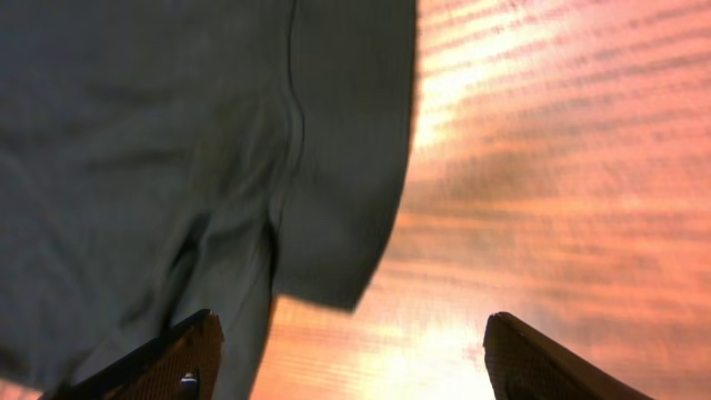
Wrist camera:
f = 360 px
For the TCP to reach the garment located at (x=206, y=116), what translation is needed in the TCP frame? Use millimeters. Answer: left: 86, up: 28, forward: 138
